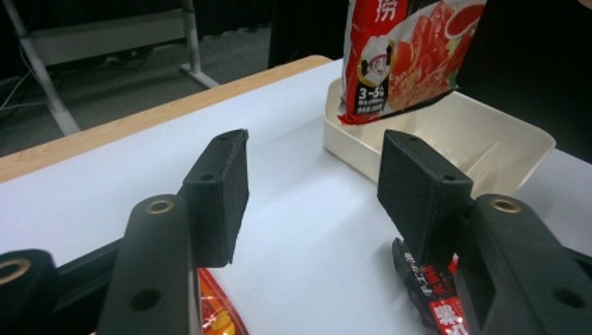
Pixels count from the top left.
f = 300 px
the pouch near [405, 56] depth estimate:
26 cm.
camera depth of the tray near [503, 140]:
37 cm.
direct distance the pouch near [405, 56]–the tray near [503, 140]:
20 cm.
